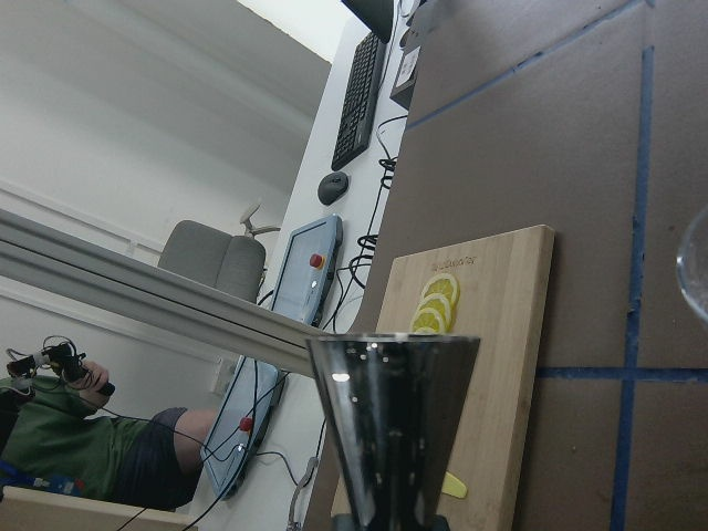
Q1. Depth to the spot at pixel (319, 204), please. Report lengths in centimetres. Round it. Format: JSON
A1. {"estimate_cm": 130}

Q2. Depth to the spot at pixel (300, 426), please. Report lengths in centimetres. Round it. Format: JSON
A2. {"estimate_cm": 96}

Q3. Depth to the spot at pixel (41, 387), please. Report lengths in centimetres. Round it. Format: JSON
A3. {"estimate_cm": 147}

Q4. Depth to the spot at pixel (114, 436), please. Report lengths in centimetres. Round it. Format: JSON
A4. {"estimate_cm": 154}

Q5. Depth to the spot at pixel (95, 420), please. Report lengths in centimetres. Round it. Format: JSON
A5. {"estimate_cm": 156}

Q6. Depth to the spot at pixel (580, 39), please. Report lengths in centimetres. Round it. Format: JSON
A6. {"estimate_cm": 58}

